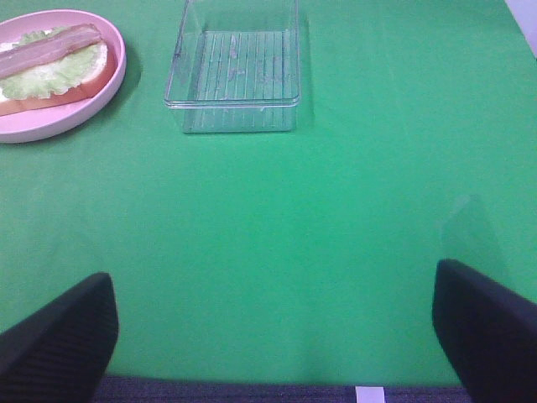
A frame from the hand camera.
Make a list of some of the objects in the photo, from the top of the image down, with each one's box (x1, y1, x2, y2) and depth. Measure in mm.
- clear plastic container: [164, 0, 300, 133]; 492 mm
- pink plate: [0, 9, 126, 143]; 447 mm
- sandwich: [0, 24, 116, 116]; 464 mm

